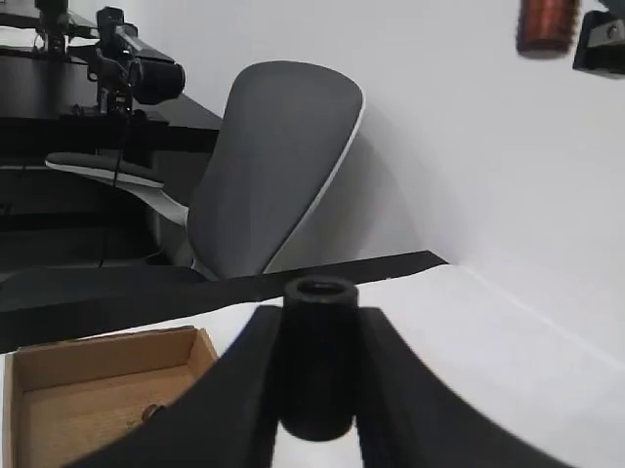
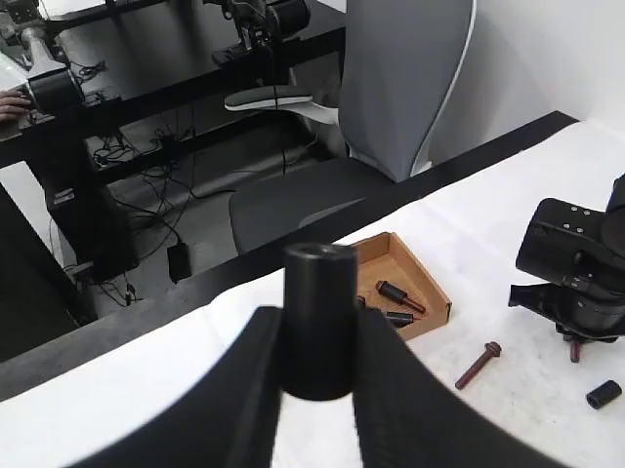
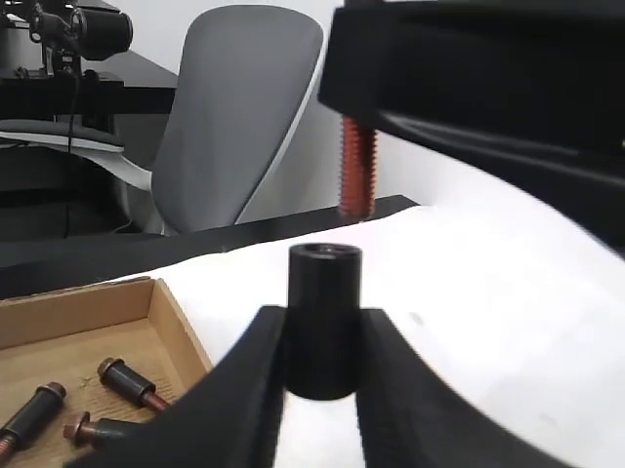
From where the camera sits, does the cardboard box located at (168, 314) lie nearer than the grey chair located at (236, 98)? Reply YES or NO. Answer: YES
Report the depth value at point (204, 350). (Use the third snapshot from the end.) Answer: 42.6 cm
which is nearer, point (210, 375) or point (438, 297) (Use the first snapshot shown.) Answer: point (210, 375)
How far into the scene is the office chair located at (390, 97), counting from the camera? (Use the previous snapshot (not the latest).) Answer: 112.2 cm
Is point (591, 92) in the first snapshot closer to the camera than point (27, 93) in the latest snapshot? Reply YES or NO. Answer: YES
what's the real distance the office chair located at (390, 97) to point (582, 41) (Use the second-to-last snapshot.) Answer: 39.3 cm
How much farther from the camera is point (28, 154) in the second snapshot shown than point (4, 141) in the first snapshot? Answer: 17.4 cm
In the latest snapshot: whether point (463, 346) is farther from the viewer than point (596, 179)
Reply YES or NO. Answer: YES
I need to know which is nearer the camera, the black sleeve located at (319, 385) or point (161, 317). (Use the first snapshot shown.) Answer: the black sleeve located at (319, 385)
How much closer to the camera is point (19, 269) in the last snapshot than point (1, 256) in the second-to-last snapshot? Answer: 85.1 cm
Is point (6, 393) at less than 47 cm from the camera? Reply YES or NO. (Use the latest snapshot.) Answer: YES
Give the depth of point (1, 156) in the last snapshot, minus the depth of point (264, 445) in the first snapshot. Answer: 200.0 cm
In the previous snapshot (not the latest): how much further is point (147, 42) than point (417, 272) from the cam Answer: 92.1 cm
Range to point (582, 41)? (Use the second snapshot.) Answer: 87.2 cm
